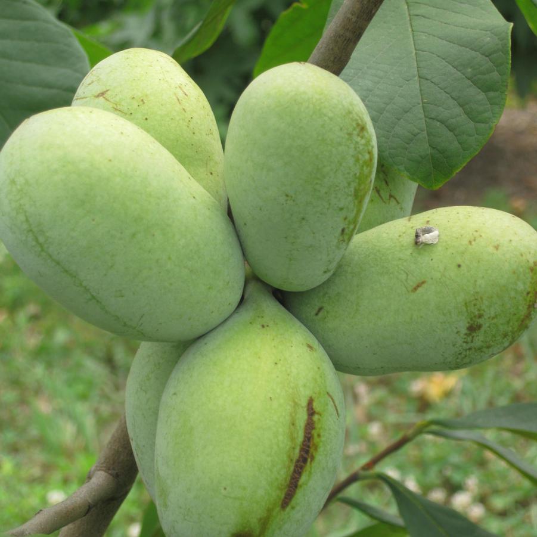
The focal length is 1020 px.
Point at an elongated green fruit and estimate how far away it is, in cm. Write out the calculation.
Position in the image: (425, 292)
Edge pixels: (309, 328), (536, 258)
Size in the image = sqrt((536 - 309)**2 + (328 - 258)**2) = 238 px
Physical size ~ 8.7 cm
Distance = focal length * physical size / size in the image = 1020 * 8.7 / 238 = 37.3 cm
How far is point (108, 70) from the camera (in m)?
0.384
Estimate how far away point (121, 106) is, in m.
0.376
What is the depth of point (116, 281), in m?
0.344
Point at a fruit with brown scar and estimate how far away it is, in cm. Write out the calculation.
Position in the image: (250, 428)
Edge pixels: (221, 535), (276, 301)
Size in the image = sqrt((276 - 221)**2 + (535 - 301)**2) = 240 px
Physical size ~ 8.4 cm
Distance = focal length * physical size / size in the image = 1020 * 8.4 / 240 = 35.7 cm
